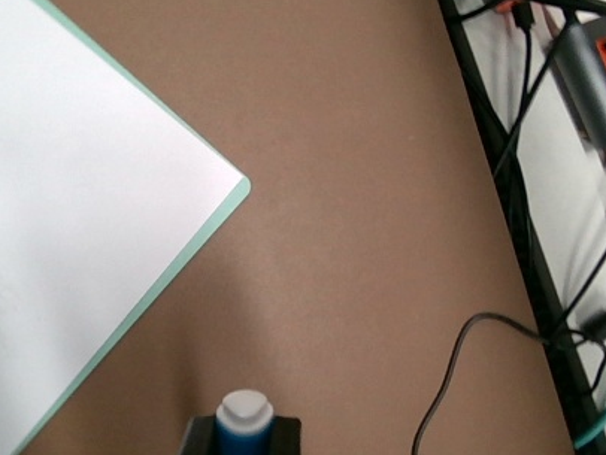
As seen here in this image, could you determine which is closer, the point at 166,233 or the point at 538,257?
the point at 166,233

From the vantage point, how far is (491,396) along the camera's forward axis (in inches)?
16.98

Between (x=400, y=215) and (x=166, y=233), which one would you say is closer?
(x=166, y=233)

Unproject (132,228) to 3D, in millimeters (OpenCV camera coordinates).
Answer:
(-119, 1, 397)

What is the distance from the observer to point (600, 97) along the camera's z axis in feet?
1.438

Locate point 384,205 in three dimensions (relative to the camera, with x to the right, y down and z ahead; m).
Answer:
(0.059, -0.016, 0.428)

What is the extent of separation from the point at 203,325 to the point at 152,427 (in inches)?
3.07

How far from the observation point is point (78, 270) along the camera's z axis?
0.390 meters

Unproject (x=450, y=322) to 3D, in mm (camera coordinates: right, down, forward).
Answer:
(109, 71, 430)

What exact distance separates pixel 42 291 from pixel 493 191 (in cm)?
33.2

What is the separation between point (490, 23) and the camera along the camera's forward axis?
0.458 meters

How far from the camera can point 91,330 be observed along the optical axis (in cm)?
38.8

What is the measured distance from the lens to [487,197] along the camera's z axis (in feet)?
1.441

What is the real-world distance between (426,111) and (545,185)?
0.113m

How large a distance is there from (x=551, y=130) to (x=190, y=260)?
0.296 meters

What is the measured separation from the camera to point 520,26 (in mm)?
438

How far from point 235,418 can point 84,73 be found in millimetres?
328

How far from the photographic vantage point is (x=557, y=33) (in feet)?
1.504

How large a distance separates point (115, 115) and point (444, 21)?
0.253m

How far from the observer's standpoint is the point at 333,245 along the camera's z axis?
1.378ft

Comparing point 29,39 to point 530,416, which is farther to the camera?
point 530,416
